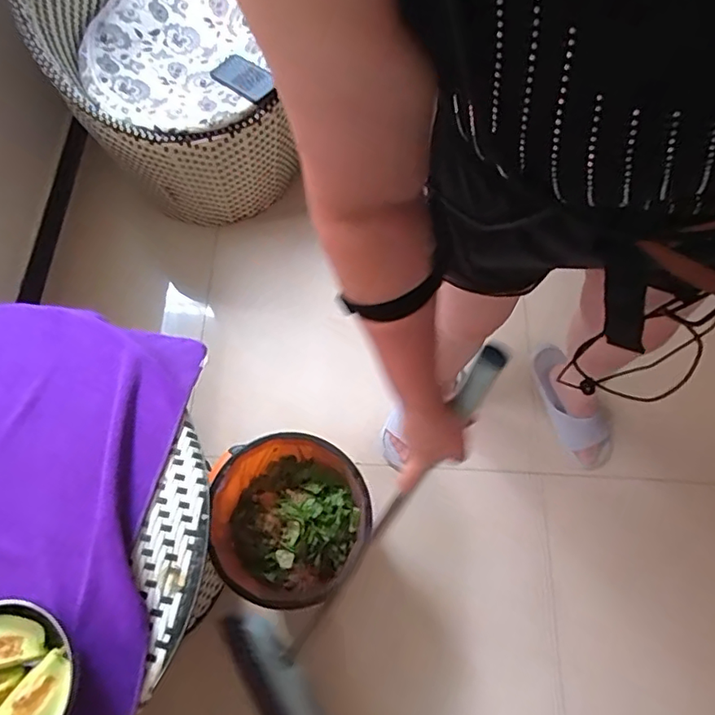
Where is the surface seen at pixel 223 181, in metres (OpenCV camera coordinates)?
(-0.319, -0.419, 1.268)

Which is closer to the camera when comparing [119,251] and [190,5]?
[190,5]

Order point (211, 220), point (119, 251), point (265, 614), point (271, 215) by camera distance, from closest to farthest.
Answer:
point (265, 614)
point (211, 220)
point (271, 215)
point (119, 251)

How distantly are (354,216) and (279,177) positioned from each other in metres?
1.113

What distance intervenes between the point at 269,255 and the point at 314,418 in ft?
1.606

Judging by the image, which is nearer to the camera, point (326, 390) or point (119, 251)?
point (326, 390)

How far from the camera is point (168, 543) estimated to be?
2.095 ft

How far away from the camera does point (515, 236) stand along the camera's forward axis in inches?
19.29

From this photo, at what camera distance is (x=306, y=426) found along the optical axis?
1.468 meters

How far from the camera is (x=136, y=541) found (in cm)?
63.5

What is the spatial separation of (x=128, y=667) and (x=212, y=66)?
113.2 centimetres

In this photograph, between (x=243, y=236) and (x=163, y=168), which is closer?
(x=163, y=168)

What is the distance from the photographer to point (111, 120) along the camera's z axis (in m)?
1.083

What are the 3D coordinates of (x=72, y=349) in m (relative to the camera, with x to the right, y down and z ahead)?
(-0.384, -0.011, 0.718)

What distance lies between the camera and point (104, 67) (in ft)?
3.687

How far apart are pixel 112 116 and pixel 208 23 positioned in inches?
14.06

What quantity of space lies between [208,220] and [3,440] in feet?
2.898

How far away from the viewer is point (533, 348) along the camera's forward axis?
1273 mm

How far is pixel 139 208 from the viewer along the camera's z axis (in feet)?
5.879

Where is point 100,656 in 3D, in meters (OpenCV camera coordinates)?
(-0.282, 0.327, 0.598)

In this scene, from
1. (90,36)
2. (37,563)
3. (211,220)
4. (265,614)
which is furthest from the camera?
(211,220)

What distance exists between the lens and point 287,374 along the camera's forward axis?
1.510m

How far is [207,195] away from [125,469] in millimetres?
838
